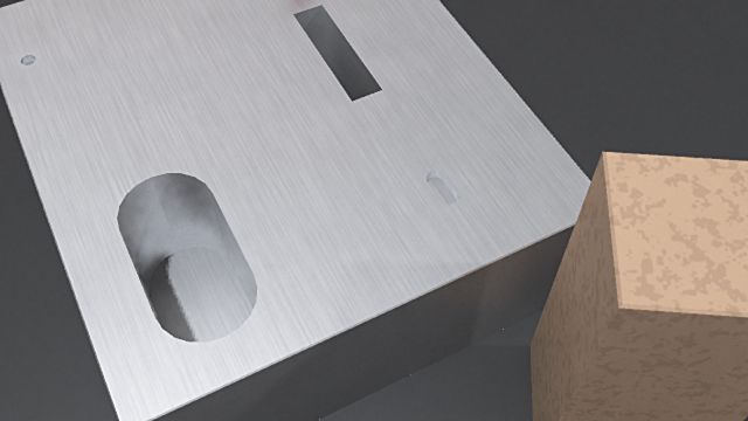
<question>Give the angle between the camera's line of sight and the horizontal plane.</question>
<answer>55°.</answer>
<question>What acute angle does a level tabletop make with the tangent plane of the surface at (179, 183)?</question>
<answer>90°.</answer>
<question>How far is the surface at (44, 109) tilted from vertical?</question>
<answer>90°.</answer>
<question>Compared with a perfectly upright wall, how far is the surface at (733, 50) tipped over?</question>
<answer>90°.</answer>
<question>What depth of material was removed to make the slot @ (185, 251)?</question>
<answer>5 cm.</answer>
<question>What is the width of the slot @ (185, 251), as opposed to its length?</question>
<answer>3 cm.</answer>
